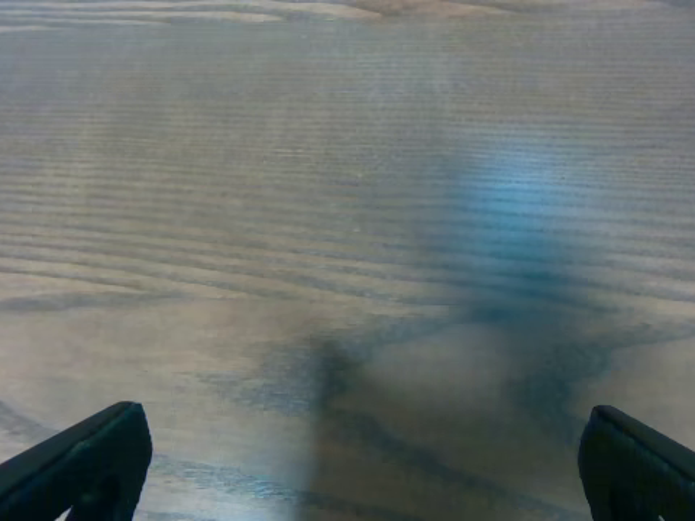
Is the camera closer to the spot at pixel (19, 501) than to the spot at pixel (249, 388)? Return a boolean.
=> True
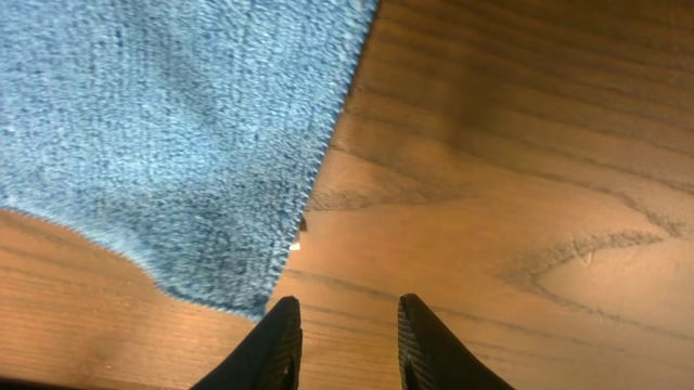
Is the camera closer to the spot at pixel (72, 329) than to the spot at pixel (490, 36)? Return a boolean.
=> False
